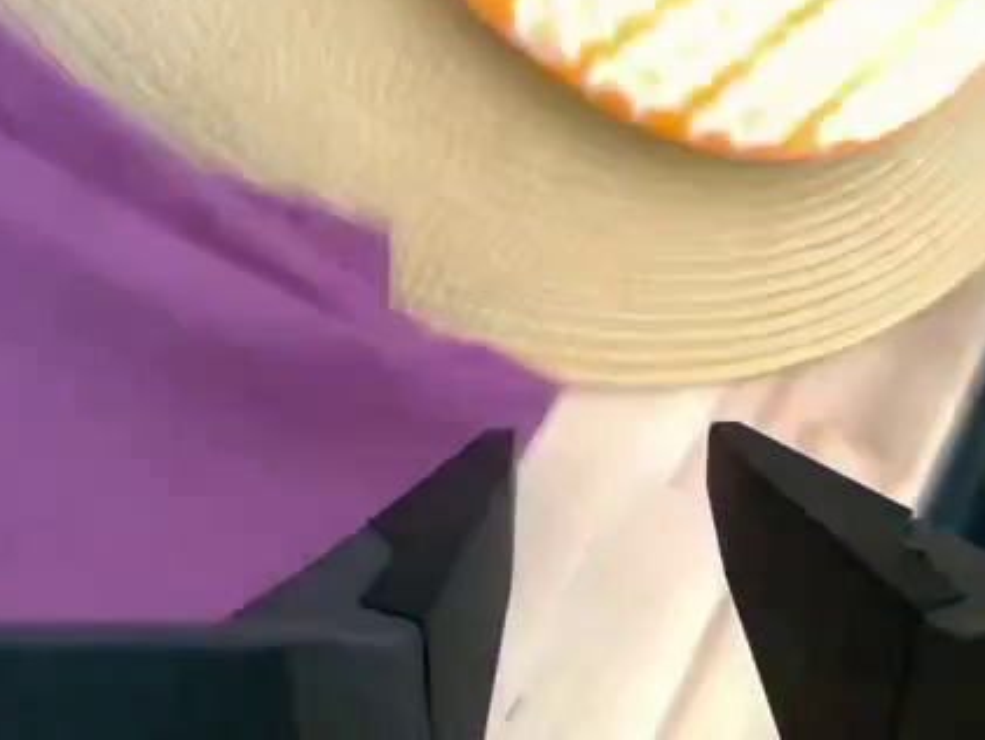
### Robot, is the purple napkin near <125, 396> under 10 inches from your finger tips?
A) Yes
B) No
A) Yes

